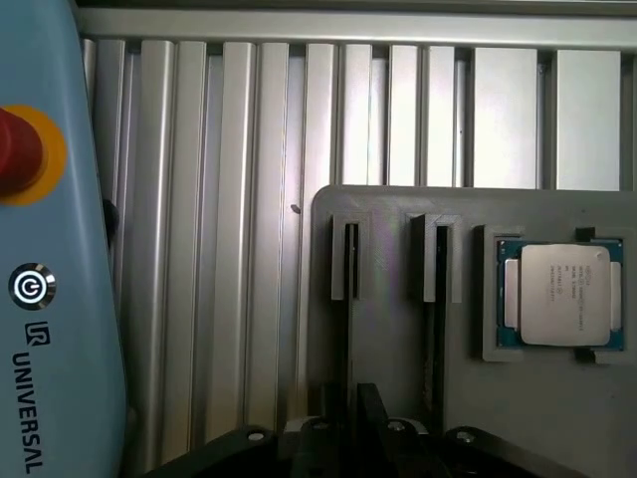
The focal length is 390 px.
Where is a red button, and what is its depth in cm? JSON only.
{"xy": [21, 144], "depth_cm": 13.0}
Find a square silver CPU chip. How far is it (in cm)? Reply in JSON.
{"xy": [564, 278], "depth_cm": 16.1}
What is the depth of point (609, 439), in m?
0.171
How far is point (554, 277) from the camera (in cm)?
16.1
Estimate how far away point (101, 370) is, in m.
0.148
